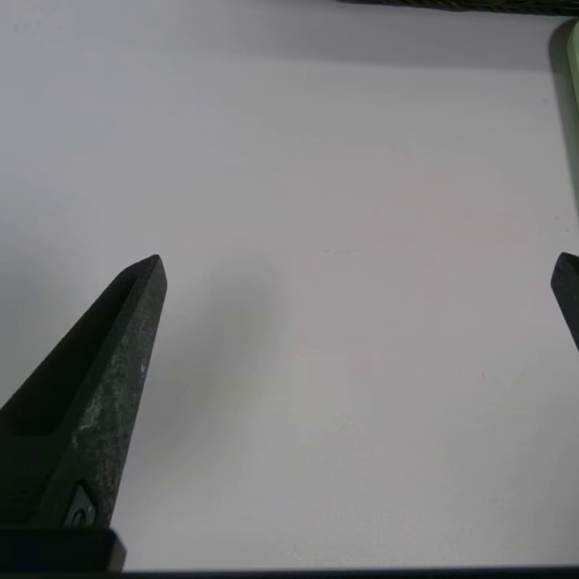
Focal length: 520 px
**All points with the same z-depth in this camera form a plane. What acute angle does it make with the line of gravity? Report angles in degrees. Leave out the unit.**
72

